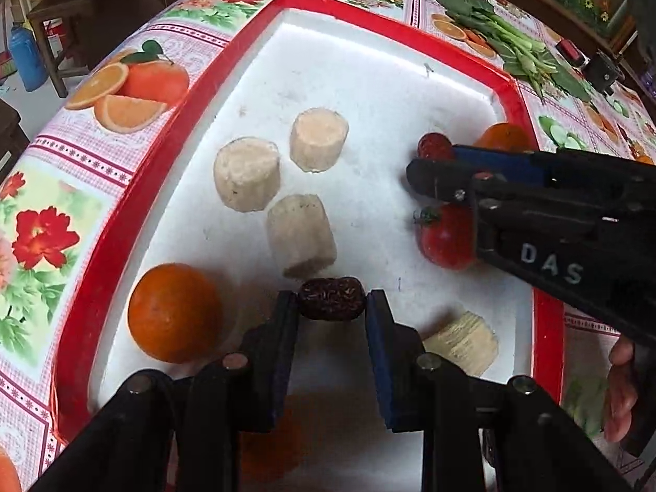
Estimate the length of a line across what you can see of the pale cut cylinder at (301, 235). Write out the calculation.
Real size ≈ 2.5 cm
Edges: (269, 246), (330, 227)
Size in the image = √((330 - 269)² + (246 - 227)²) = 64 px
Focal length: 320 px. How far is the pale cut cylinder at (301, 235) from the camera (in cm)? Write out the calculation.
Depth = focal length · real size / size in the image = 320 · 2.5 / 64 = 12.5 cm
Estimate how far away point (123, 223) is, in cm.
10.6
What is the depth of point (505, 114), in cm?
22.0
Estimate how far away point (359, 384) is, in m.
0.119
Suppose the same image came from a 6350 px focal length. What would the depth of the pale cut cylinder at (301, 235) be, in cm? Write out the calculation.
Depth = focal length · real size / size in the image = 6350 · 2.5 / 64 = 248.0 cm
